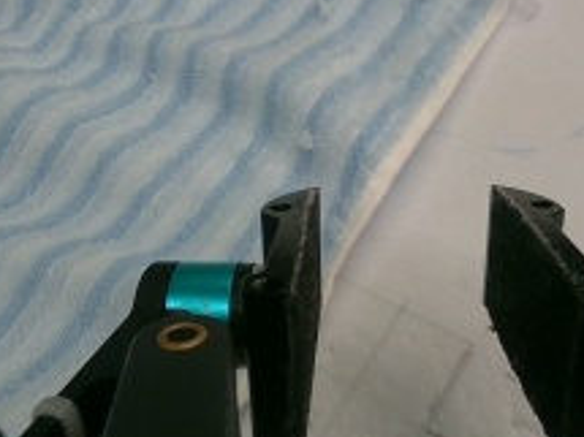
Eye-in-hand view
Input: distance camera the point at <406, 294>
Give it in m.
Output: 0.152 meters
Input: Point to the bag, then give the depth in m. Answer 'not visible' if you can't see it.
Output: not visible
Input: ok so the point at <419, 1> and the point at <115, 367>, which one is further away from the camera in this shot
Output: the point at <419, 1>
